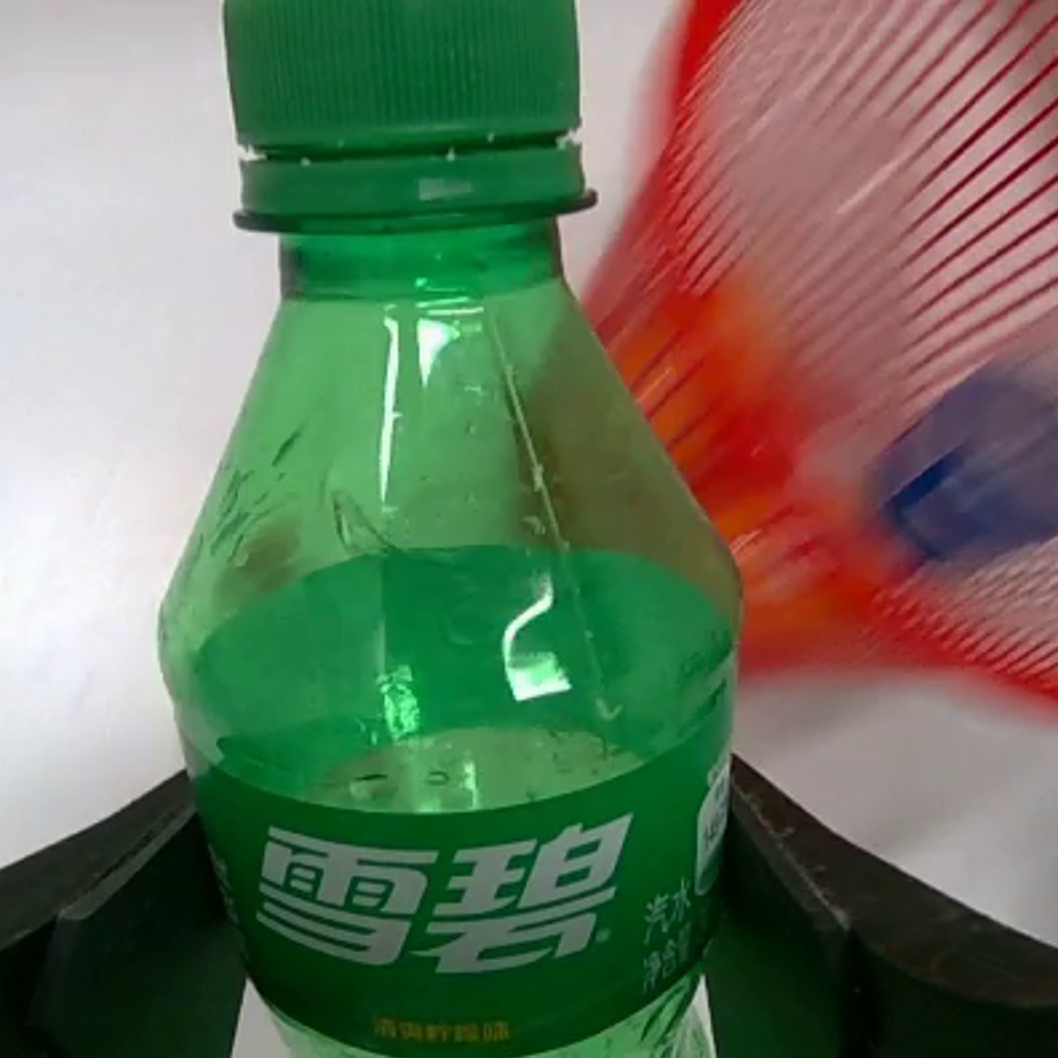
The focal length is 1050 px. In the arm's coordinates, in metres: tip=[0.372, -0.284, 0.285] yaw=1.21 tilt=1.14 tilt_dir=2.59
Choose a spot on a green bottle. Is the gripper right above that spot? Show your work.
Green bottle: pixel (450, 613)
Spot straight below the gripper: (234, 839)
Offset right in the picture ≈ -0.026 m, ignoring height (the point only appears right of the landing spot because of the viewpoint)
Offset up in the picture ≈ 0.004 m
Picture right, in the arm's axes = (cos(yaw), sin(yaw)) = (cos(1.21), sin(1.21)) = (0.353, 0.936)
Picture up, in the arm's axes = (-sin(yaw), cos(yaw)) = (-0.936, 0.353)
Move = offset right × picture right + offset up × picture up = -0.026 × (0.353, 0.936) + 0.004 × (-0.936, 0.353) = (-0.013, -0.023) m
Goal = tip + move = (0.372, -0.284) + (-0.013, -0.023) = (0.359, -0.307) m
Distance to move = √((-0.013)² + (-0.023)²) = 0.026 m
Lined up (within 0.02 m)? 0.026 ≥ 0.02, so no
